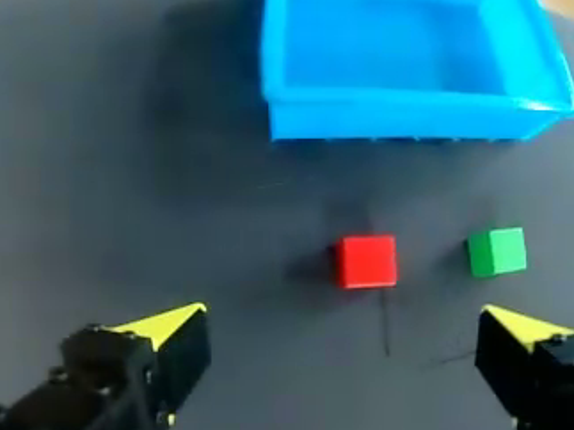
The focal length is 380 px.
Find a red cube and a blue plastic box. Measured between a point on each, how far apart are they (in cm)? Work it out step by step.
Red cube: at (366, 256), depth ~ 21.6 cm
Blue plastic box: at (402, 34), depth ~ 30.8 cm
Offset in the image plane ~ 17.5 cm
Depth offset = 30.8 - 21.6 = 9.2 cm
Distance = sqrt(offset in the image plane**2 + depth offset**2) = sqrt(17.5**2 + 9.2**2) = 19.8 cm
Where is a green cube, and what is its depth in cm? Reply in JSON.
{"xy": [496, 251], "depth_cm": 23.1}
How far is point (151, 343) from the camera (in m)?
0.074
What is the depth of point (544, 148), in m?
0.306
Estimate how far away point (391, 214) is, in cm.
25.7
